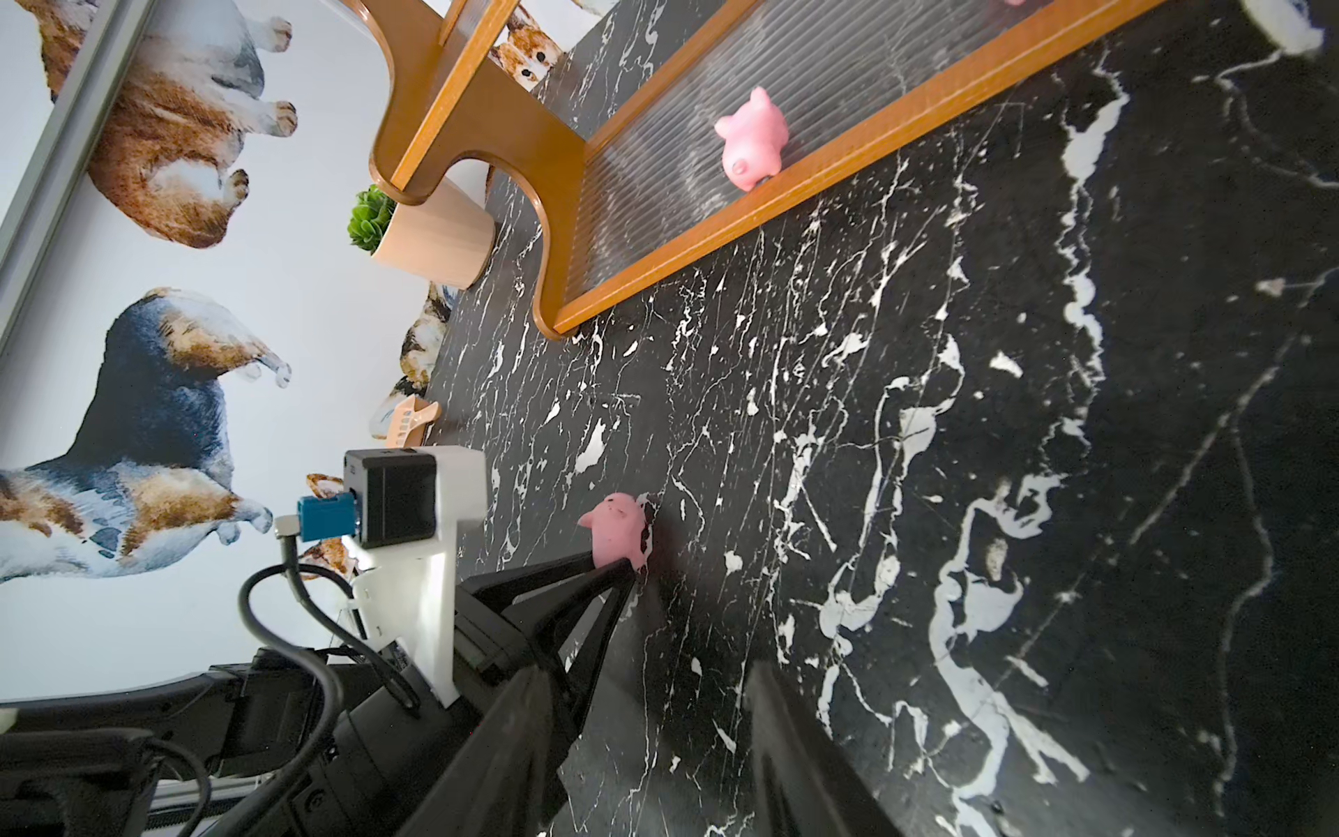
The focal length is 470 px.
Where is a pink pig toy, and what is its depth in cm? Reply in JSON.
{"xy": [755, 132], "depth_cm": 24.1}
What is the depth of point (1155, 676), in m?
0.125
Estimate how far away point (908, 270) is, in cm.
20.4
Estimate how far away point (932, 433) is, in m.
0.181
